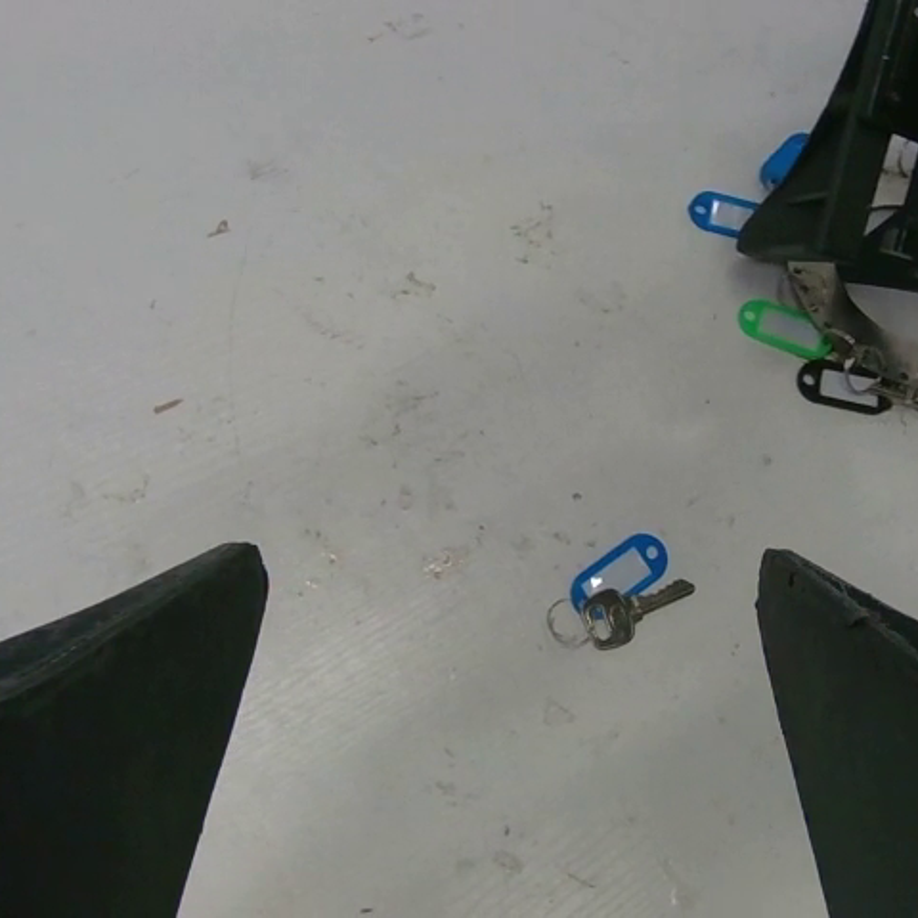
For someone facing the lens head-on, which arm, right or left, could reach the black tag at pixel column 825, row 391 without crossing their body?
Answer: left
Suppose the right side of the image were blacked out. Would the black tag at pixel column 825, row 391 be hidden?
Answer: yes
